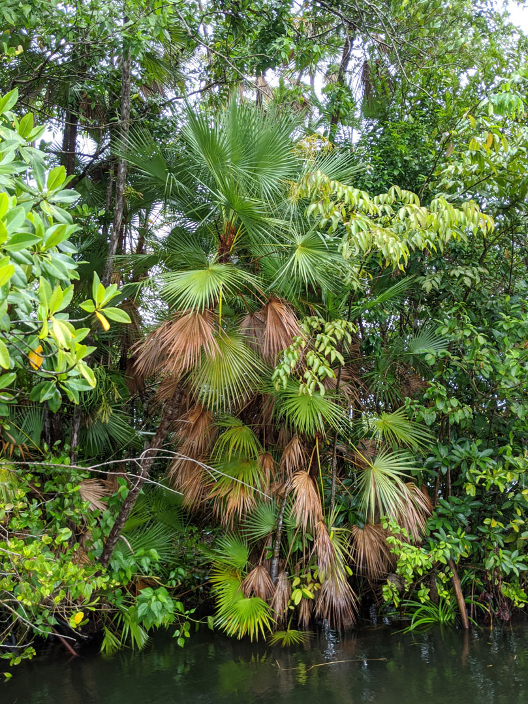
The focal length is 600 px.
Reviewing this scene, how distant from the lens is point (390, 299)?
580 centimetres

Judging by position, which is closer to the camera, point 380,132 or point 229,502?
point 229,502

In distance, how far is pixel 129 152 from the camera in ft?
17.5

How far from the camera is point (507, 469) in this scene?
5422 millimetres

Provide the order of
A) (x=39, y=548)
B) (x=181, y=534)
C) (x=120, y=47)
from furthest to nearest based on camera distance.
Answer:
1. (x=181, y=534)
2. (x=120, y=47)
3. (x=39, y=548)

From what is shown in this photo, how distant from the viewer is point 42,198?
2.73 meters

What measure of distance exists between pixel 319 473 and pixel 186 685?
1.99 m

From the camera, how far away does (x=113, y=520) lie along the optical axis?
5.05 metres

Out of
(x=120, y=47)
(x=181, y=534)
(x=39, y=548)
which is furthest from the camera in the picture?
(x=181, y=534)

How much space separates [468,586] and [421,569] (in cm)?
89

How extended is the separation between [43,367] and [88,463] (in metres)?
3.99

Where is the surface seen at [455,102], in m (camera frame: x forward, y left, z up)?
(6.32, -2.02, 2.64)

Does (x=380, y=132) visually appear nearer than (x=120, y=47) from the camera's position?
No

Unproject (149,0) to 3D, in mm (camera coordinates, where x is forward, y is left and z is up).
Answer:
(4574, 881, 2699)

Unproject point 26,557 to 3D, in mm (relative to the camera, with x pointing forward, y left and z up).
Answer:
(3916, 1528, -1321)

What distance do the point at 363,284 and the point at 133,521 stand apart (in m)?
3.08

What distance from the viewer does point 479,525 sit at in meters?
5.72

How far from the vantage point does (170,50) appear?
6337 mm

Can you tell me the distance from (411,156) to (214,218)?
2485 millimetres

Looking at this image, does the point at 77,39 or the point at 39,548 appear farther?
the point at 77,39

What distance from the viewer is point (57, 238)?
2362 millimetres

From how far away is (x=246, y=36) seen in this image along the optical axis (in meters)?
5.82

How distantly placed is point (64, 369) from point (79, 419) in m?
3.63
